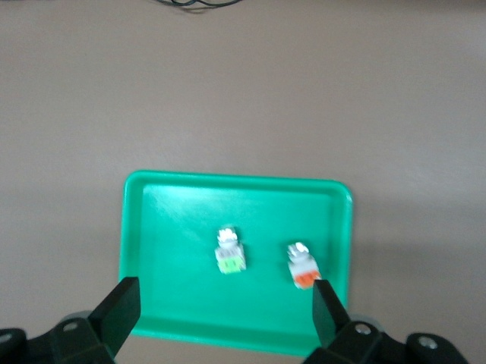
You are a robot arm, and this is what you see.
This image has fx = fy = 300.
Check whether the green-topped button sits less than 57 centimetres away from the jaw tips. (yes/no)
yes

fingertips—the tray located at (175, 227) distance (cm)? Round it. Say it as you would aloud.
thirty-one centimetres

